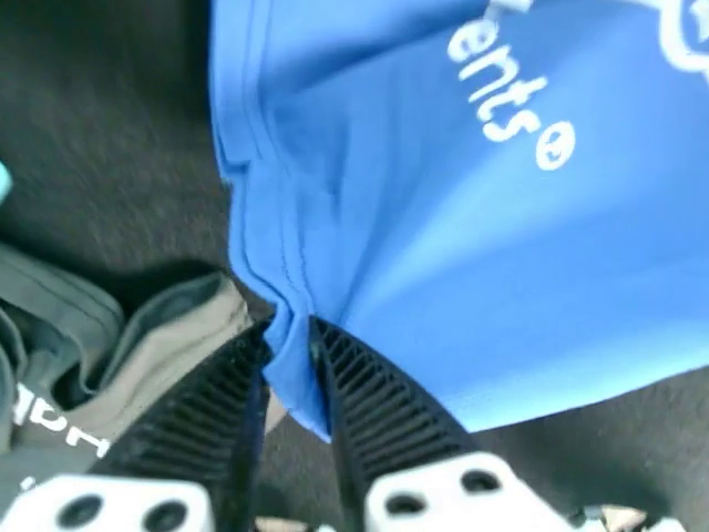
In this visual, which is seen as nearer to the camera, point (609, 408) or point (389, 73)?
point (389, 73)

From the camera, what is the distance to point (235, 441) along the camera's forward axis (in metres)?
0.091

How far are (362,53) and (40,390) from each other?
0.188m

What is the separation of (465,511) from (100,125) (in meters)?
0.173

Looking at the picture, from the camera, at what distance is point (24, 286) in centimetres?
19.6

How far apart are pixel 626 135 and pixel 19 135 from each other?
0.213 m

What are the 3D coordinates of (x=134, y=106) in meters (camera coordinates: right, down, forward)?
(-0.077, -0.056, 0.176)

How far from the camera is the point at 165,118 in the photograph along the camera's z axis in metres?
0.177

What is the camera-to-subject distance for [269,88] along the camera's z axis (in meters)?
0.158

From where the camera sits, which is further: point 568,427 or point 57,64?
point 568,427

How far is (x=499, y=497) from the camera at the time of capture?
7.5 centimetres

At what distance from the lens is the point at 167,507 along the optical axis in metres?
0.072

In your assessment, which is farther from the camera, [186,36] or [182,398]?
[186,36]

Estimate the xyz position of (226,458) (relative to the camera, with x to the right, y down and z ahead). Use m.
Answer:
(-0.022, 0.033, 0.087)

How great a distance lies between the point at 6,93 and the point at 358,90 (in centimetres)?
12.4

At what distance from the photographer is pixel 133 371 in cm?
20.4

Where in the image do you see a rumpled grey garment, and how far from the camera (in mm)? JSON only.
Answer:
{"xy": [123, 331], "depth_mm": 208}

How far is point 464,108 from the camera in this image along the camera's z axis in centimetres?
16.9
